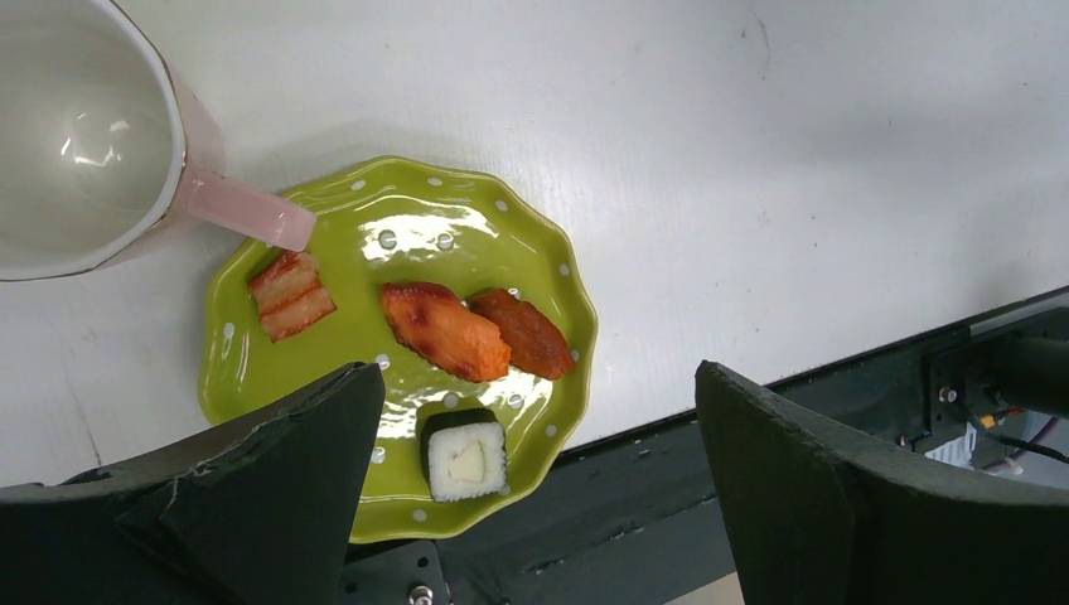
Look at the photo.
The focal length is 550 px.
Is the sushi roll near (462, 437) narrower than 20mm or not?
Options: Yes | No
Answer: No
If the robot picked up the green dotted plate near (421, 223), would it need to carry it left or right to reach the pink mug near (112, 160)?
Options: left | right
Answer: left
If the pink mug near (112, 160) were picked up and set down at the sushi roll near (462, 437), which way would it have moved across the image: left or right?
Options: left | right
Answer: right
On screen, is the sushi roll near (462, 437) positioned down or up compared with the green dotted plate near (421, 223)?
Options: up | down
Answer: down
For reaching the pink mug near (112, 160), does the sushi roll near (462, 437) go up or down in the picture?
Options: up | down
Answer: up
